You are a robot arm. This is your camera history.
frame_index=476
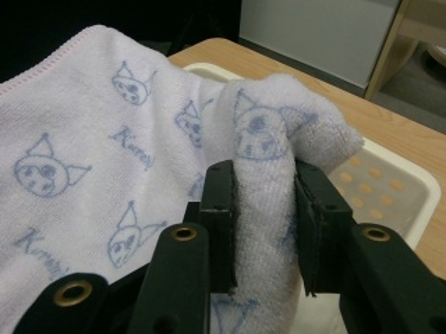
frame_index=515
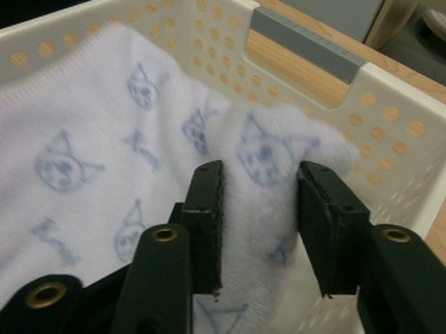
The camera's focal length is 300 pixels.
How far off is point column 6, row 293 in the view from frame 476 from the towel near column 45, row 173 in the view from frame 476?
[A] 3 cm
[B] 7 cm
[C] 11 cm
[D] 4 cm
D

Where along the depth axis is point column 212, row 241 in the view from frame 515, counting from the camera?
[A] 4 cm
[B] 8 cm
B

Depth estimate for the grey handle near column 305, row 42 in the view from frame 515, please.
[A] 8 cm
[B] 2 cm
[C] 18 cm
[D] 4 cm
C

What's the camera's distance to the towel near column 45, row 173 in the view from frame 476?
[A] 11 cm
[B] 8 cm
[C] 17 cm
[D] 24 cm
A

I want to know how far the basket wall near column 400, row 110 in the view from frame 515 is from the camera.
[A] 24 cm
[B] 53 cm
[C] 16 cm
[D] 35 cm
C

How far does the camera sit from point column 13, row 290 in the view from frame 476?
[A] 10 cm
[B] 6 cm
A

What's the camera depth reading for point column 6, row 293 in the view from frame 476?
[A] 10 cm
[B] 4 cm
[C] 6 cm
A

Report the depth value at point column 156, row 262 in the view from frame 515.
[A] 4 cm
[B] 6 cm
B

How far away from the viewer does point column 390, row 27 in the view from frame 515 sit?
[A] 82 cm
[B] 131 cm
B

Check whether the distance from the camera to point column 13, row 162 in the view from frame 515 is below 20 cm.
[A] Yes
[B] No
A

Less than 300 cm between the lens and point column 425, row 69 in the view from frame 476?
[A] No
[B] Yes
B

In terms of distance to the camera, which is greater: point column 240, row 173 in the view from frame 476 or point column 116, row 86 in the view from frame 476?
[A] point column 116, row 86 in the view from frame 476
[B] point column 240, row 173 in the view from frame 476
A

